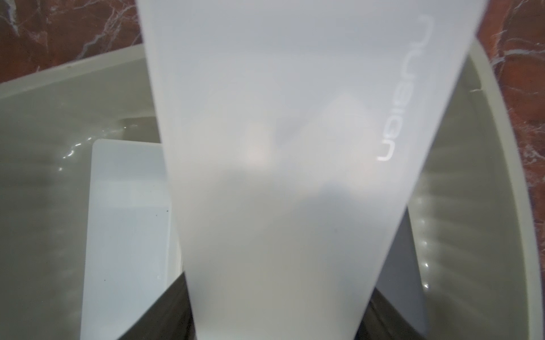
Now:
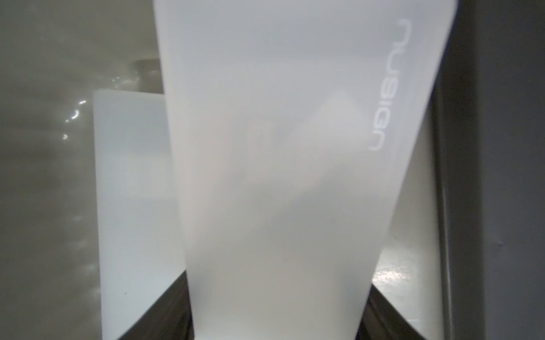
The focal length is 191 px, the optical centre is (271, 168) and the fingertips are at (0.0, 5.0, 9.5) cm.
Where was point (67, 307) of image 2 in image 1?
[47, 304]
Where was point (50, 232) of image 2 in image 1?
[40, 241]
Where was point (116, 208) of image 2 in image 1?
[102, 215]
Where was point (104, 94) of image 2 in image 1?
[100, 141]
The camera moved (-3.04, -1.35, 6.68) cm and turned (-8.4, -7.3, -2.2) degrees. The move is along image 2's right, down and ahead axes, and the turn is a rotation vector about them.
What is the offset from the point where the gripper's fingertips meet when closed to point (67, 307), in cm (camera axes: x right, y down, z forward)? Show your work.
Same point in image 1: (47, 304)
Lens distortion: small
Without the rotation = (47, 304) rotated by (8.4, 7.3, 2.2) degrees = (108, 246)
Shift in y = 246 - 307 = -61 px
Pixels from centre = 246 - 168 = 78 px
Depth = (focal length · move down - pixels from centre · move ahead) / shift = (191 · (-1.35) - 78 · 6.68) / (-61) = (-257.85 - 521.04) / (-61) = -778.89 / (-61) = 12.8 cm
Right of the camera ≈ -13.7 cm
Down from the camera ≈ 8.7 cm
Offset = (right, down, depth) - fingertips = (-13.7, 8.7, 12.8) - (0.0, 5.0, 9.5) = (-13.7, 3.7, 3.3) cm
Between the fingers? no
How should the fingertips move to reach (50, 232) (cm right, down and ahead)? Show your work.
Same point in image 1: (40, 241)
Lens distortion: small
Without the rotation = (40, 241) rotated by (8.4, 7.3, 2.2) degrees = (97, 197)
Shift in x = 97 - 50 = 47 px
Pixels from centre = 97 - 271 = -174 px
Depth = (focal length · move right - pixels from centre · move ahead) / shift = (191 · (-3.04) - (-174) · 6.68) / 47 = (-580.64 - (-1162.32)) / 47 = 581.68 / 47 = 12.4 cm
Right of the camera ≈ -14.4 cm
Down from the camera ≈ 3.9 cm
Offset = (right, down, depth) - fingertips = (-14.4, 3.9, 12.4) - (0.0, 5.0, 9.5) = (-14.4, -1.1, 2.9) cm
Between the fingers? no
